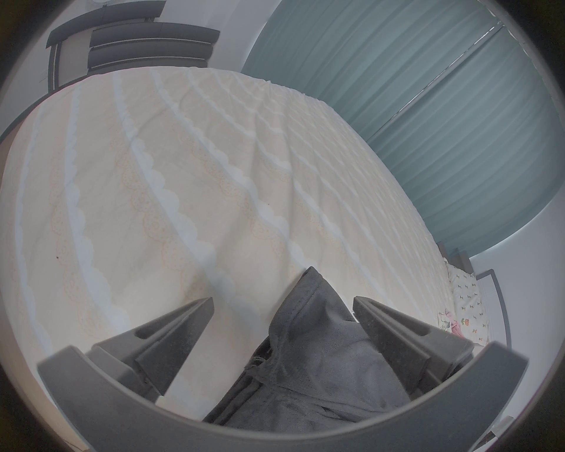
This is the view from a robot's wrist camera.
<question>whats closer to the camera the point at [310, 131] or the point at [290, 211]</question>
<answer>the point at [290, 211]</answer>
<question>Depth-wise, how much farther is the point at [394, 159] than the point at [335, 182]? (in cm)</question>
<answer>80.2 cm</answer>
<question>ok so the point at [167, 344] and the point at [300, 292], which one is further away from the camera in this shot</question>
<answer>the point at [300, 292]</answer>
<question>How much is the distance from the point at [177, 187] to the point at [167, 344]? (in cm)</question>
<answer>12.2 cm</answer>
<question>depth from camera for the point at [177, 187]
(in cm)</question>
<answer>11.9 cm</answer>
